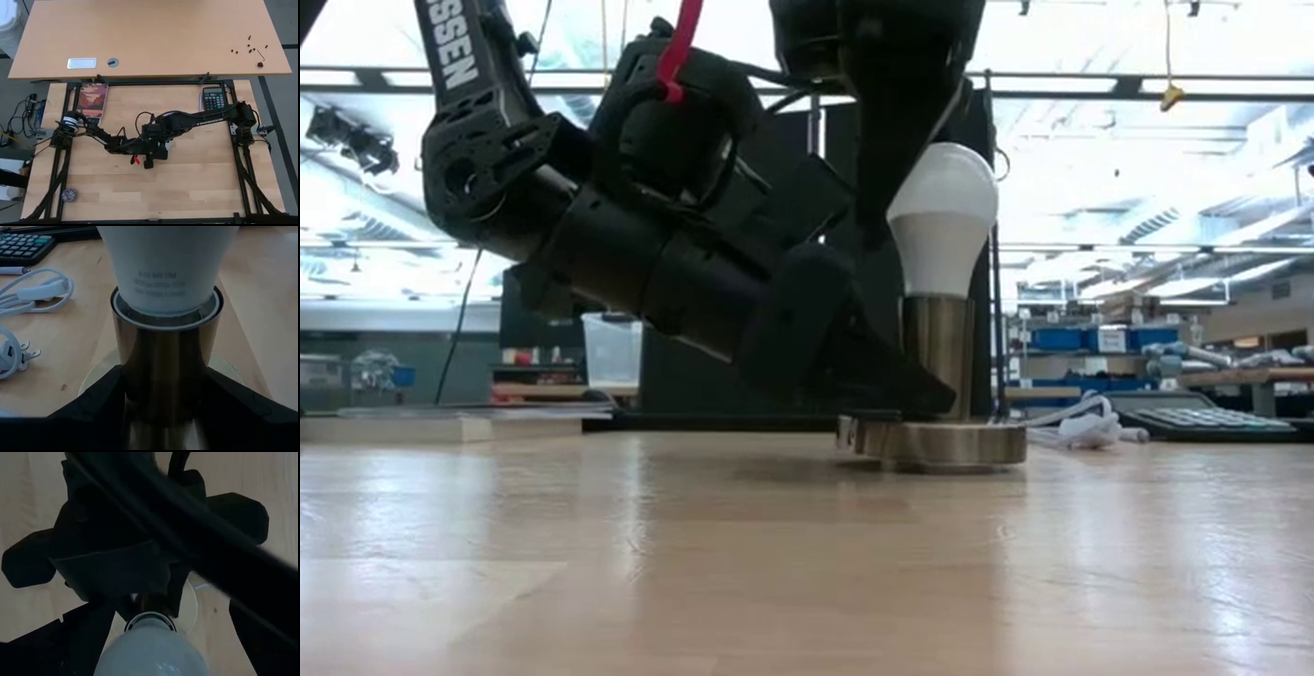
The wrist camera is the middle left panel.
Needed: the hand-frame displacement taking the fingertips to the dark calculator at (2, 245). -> 25.6 cm to the left, 9.2 cm up and 28.4 cm forward.
